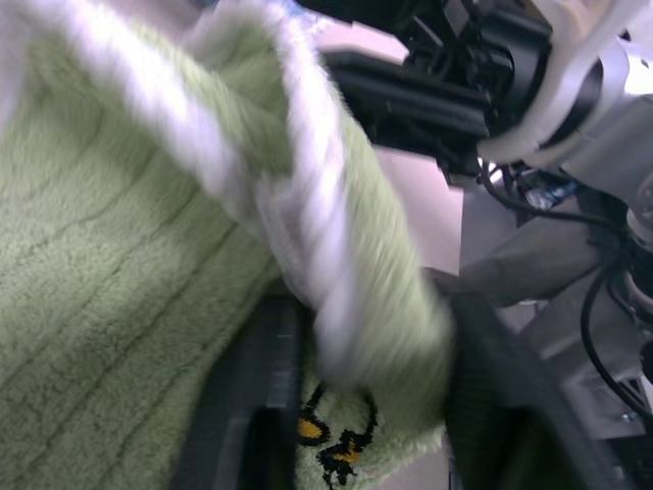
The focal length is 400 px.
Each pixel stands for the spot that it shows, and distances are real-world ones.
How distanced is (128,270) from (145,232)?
13 millimetres

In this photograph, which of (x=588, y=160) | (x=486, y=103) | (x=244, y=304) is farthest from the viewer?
(x=588, y=160)

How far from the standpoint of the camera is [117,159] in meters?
0.096

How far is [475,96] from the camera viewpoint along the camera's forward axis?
120 millimetres

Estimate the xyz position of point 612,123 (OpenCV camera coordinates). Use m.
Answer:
(0.116, -0.051, 0.161)

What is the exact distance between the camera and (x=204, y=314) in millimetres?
87

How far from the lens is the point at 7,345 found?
0.072m

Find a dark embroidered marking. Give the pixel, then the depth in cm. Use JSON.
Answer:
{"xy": [337, 447], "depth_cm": 7.5}

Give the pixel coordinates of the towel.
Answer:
(337, 265)

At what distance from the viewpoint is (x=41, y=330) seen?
0.242 ft

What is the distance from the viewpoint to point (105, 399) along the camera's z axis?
7.2cm

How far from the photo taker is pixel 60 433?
0.069 metres

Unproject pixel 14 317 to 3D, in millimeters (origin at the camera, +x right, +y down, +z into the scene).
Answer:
(-58, 13, 74)

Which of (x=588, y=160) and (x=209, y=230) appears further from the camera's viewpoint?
(x=588, y=160)

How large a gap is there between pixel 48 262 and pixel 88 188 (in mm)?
23

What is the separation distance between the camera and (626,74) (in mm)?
148

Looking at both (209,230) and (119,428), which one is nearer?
(119,428)

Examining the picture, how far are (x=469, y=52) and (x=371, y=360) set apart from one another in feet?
0.368

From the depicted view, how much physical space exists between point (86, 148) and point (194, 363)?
2.26 inches
